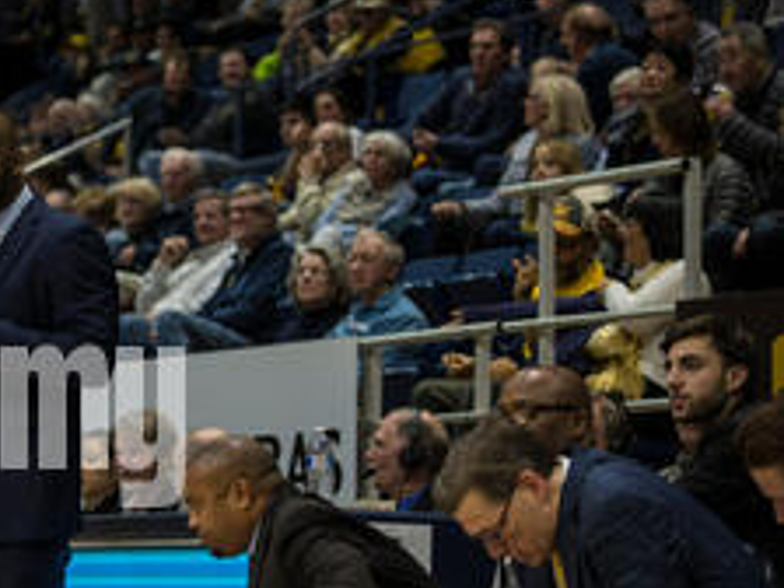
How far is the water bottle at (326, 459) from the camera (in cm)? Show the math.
Opposite edges: (320, 428), (329, 498)
True size ≈ 24.2 cm
Apparent size = √((329 - 320)² + (498 - 428)²) = 71 px
Focal length ≈ 4600 px
Distance from the camera = focal length × true size / apparent size = 4600 × 24.2 / 71 = 1567.9 cm
